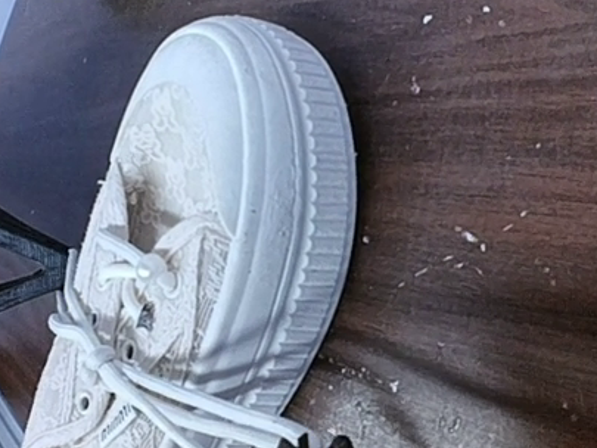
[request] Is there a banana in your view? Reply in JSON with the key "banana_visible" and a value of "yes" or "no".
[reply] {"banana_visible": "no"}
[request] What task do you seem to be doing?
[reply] I seem to be handling the laces of a shoe, perhaps to tie or untie them.
[request] Which one is deeper in the image, the surface at (314,345) or the shoe at (221,192)?
[reply] the surface at (314,345)
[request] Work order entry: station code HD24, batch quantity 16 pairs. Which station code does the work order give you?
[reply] The work order gives the station code HD24.
[request] Camera-to-knot at (93,347) range?
[reply] ~14.9 centimetres
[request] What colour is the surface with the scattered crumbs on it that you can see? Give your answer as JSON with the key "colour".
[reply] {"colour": "brown"}
[request] How far does the surface at (59,257) lie from the point of view of this shot?
[reply] ~23.0 centimetres
